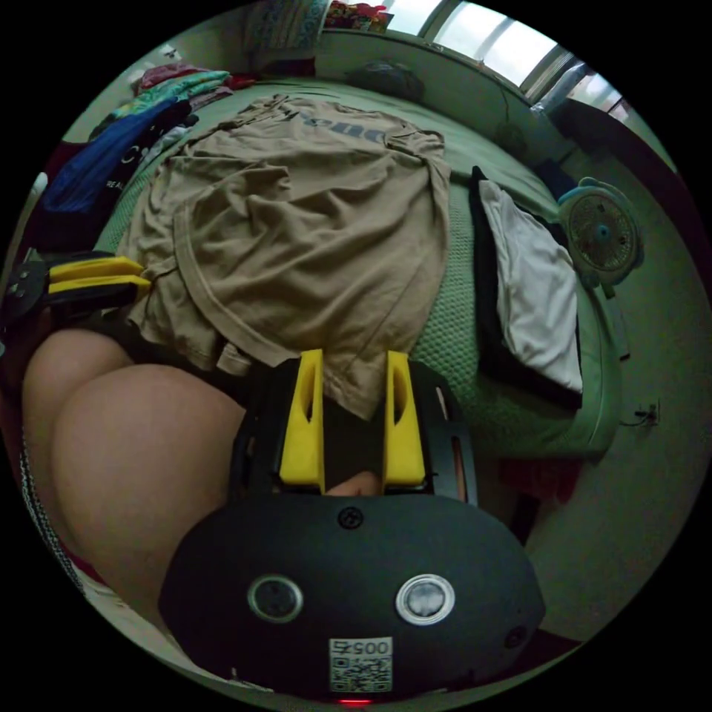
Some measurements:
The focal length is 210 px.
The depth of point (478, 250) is twenty-three centimetres.
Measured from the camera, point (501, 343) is nineteen centimetres away.
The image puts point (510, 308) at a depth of nineteen centimetres.
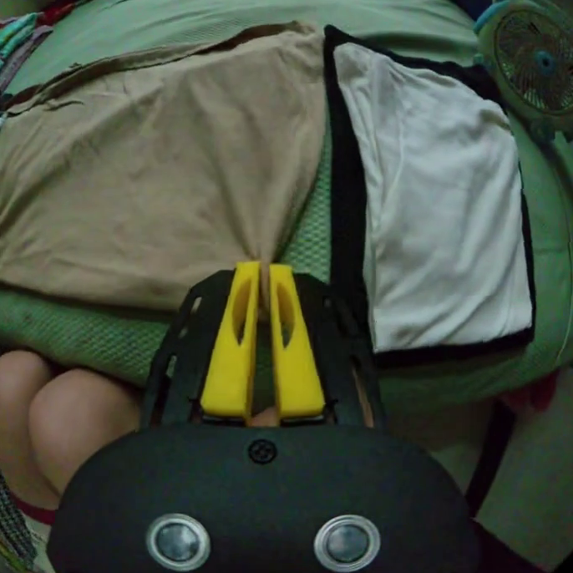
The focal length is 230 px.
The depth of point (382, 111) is eighteen centimetres.
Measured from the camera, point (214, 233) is nineteen centimetres away.
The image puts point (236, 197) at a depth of nineteen centimetres.
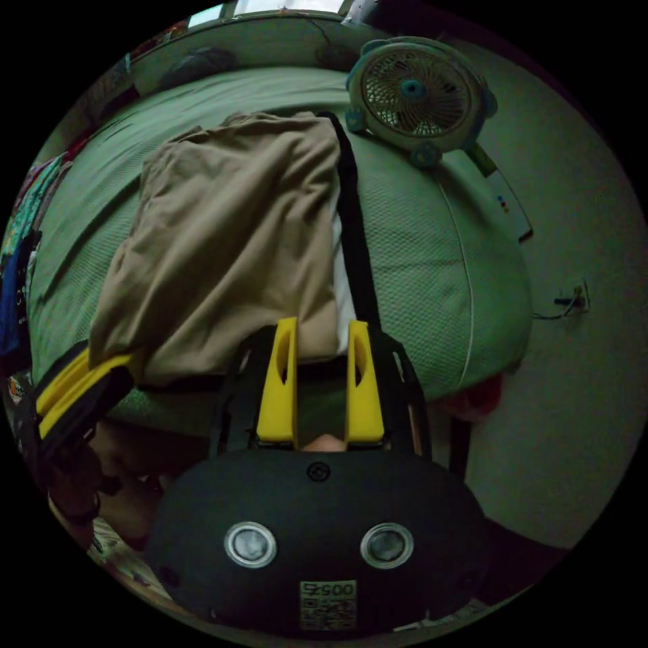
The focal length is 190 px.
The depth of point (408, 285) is twenty-four centimetres.
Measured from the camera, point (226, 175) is seventeen centimetres away.
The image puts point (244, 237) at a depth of seventeen centimetres.
